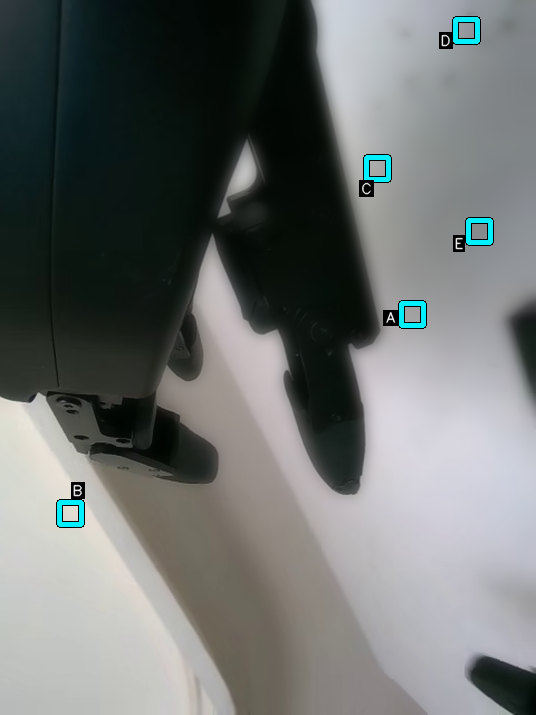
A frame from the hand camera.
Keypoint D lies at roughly 6.8 inches from the camera.
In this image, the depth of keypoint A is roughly 11.0 inches.
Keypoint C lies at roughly 9.6 inches from the camera.
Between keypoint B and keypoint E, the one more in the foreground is keypoint E.
